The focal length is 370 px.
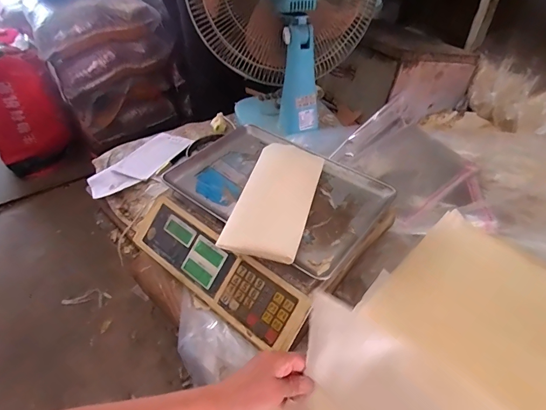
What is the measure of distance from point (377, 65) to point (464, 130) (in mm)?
269

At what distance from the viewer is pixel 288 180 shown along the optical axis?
618mm

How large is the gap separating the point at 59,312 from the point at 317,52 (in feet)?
3.33

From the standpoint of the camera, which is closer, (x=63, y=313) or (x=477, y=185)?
(x=477, y=185)

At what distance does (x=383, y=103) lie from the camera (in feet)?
2.84

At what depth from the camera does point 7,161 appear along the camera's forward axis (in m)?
1.69

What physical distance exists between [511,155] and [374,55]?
0.38 m

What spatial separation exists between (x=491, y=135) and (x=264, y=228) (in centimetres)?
66.8

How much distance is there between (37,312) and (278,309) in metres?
0.90

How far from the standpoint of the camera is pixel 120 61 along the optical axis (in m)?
1.53

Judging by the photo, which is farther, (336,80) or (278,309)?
(336,80)

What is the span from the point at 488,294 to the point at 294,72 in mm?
543

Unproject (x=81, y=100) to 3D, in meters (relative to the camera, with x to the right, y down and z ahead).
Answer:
(-0.776, -0.423, 1.497)

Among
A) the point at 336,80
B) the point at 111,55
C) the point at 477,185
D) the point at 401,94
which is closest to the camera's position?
the point at 477,185

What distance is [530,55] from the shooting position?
0.89 metres

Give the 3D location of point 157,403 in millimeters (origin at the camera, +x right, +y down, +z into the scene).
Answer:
(-115, 198, 369)

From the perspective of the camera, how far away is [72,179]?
162.7cm

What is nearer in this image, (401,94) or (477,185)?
(477,185)

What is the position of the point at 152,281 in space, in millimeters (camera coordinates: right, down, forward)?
(-210, 134, 648)

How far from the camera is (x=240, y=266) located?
0.55 metres

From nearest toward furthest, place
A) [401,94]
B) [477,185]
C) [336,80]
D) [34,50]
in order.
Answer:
1. [477,185]
2. [401,94]
3. [336,80]
4. [34,50]

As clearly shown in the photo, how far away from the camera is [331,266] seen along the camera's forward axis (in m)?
0.51

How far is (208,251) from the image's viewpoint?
586mm
